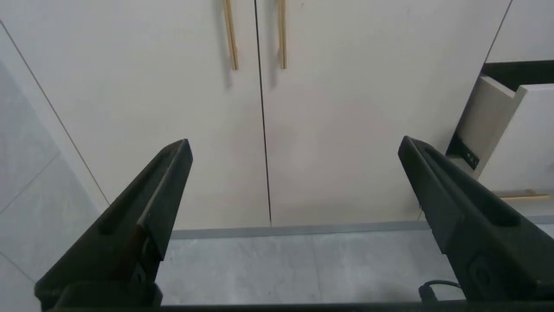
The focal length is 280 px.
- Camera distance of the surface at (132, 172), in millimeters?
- Its depth is about 630 mm.
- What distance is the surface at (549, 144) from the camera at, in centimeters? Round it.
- It's roughly 50 cm from the lens.
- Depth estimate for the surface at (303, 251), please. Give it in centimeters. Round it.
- The surface at (303, 251) sits about 82 cm away.
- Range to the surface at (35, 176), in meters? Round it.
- 0.53 m or so.
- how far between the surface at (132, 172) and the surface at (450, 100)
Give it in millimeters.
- Roughly 679 mm.
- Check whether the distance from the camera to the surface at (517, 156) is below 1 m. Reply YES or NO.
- YES
